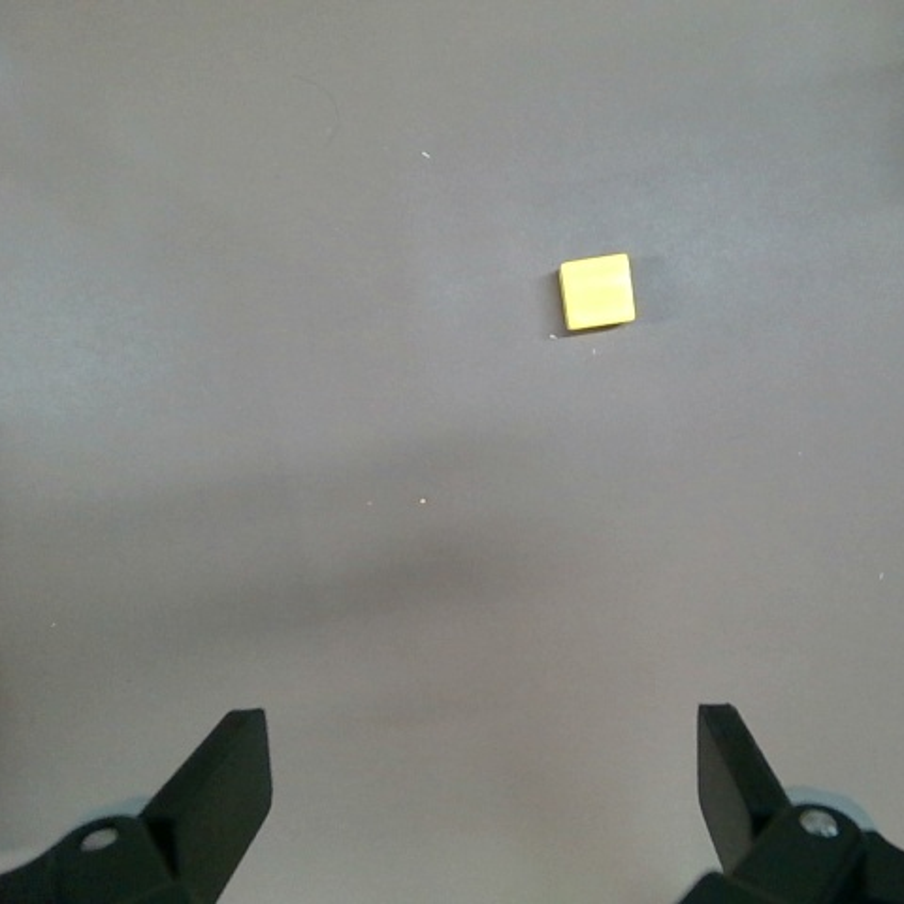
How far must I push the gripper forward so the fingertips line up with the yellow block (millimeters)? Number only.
393
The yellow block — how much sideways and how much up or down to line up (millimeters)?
right by 62 / up by 142
